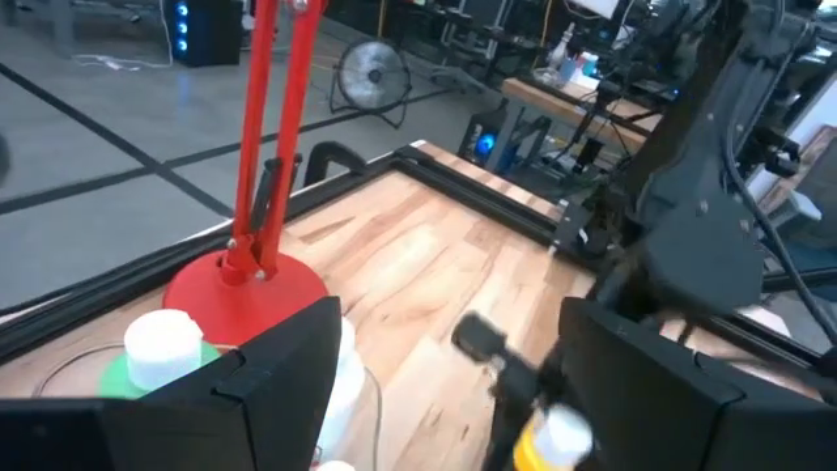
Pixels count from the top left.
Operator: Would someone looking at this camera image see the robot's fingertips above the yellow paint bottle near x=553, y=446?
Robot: yes
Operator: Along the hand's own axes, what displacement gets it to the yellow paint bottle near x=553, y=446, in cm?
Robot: right 6.6 cm, down 13.9 cm and forward 9.0 cm
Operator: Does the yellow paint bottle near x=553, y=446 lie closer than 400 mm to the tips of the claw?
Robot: yes
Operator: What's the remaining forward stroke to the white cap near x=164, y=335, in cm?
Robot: 5.0 cm
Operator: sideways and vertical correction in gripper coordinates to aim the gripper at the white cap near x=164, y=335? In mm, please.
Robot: left 115 mm and down 40 mm
